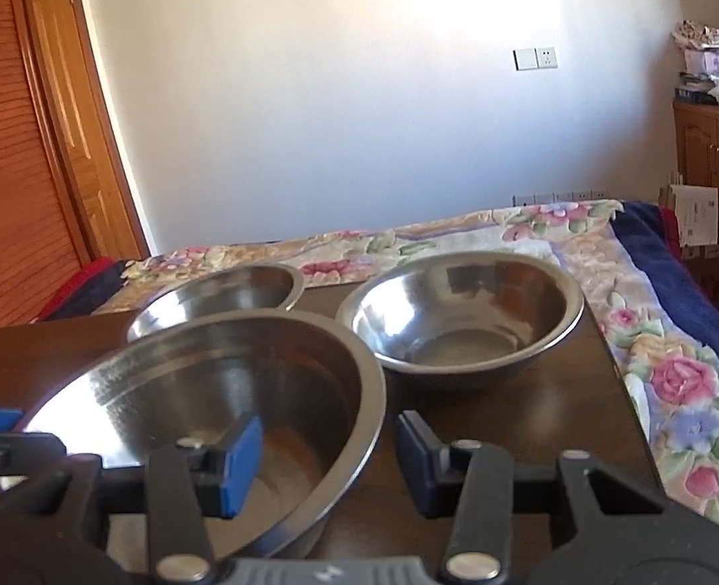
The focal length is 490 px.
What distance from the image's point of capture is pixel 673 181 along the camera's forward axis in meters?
1.709

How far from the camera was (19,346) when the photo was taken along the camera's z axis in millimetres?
431

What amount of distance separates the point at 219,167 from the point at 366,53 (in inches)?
32.72

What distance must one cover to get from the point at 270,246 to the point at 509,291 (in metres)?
1.209

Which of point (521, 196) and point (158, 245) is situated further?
point (158, 245)

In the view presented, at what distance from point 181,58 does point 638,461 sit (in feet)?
7.411

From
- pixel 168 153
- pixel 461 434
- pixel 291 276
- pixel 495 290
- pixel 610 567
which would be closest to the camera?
pixel 610 567

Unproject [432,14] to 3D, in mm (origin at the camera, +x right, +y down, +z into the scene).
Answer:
(296, -1078, 1684)

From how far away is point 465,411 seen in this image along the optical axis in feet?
0.757

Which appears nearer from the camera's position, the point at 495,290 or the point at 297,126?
the point at 495,290

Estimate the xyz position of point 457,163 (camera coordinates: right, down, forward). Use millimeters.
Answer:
(397, -518, 1921)

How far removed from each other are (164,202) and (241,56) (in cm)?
80.6

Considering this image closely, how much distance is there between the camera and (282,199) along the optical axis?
2.128m

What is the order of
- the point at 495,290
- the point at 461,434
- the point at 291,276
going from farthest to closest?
the point at 291,276 → the point at 495,290 → the point at 461,434

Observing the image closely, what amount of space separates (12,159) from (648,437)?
143.4 centimetres

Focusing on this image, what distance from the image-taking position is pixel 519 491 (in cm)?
7.9

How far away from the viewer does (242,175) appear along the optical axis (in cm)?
211.2

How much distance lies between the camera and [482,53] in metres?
1.716

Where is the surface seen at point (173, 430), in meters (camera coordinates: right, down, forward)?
(-0.078, 0.058, 0.190)

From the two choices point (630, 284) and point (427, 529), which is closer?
point (427, 529)

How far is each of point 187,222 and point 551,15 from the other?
6.142 ft

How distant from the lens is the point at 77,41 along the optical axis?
71.25 inches

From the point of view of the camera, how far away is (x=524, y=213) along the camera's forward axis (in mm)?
1201
